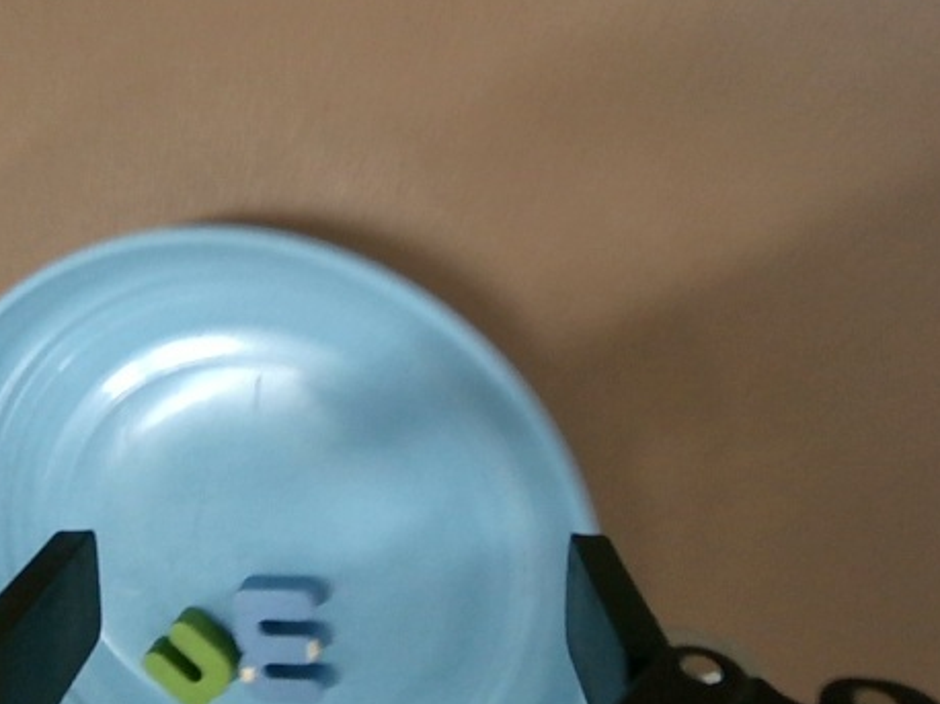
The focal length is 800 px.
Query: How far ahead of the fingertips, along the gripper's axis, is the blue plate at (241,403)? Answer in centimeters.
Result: It's 6.5 cm.
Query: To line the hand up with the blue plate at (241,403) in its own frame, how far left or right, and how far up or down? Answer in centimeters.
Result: Move the gripper 3.0 cm left and 2.1 cm up.
